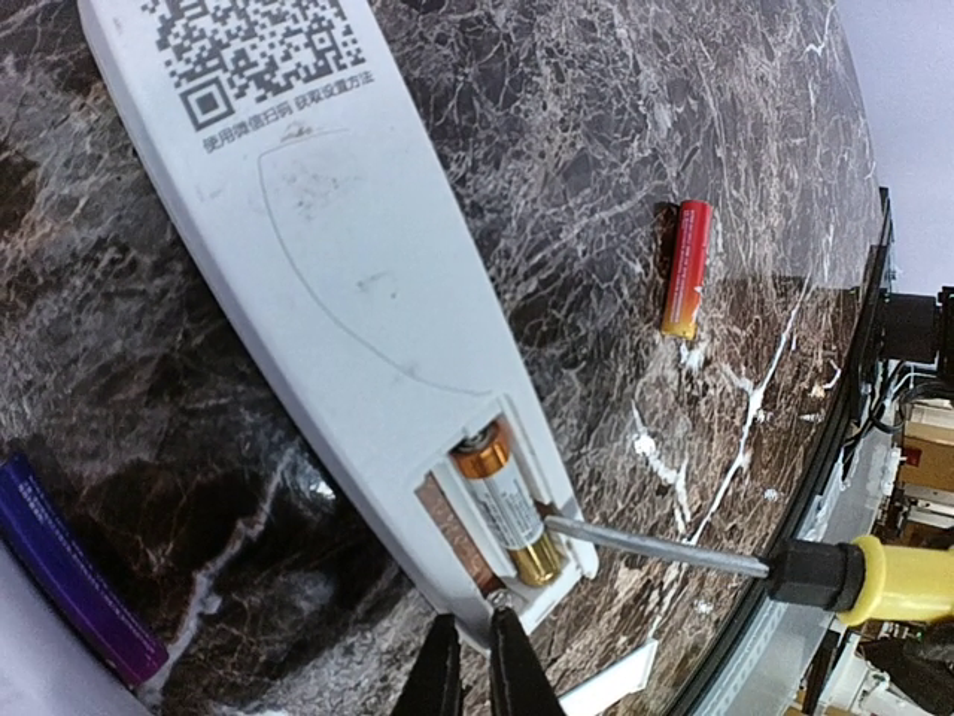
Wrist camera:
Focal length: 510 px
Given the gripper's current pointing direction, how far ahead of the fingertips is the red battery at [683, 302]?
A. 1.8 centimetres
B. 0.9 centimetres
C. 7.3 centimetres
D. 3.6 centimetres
C. 7.3 centimetres
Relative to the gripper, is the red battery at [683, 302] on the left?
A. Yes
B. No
B. No
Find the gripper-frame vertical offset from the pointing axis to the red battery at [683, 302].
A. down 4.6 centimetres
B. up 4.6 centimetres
B. up 4.6 centimetres
